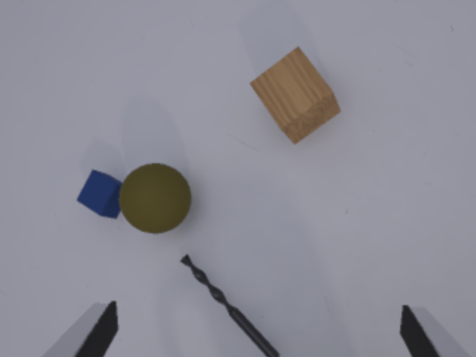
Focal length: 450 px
- required lateral move for the drill bit: left
- fingertips to the block at (296,96): right 19 mm, then up 57 mm, then forward 126 mm
- end-effector offset to the ball: left 59 mm, then up 1 mm, then forward 121 mm
- the spot at (428,79) in-plane gripper correction: right 96 mm, then up 66 mm
- the drill bit distance from viewpoint: 259 mm
- the block at (101,194) left/right of gripper: left
- the spot at (313,270) L/R of the gripper: right
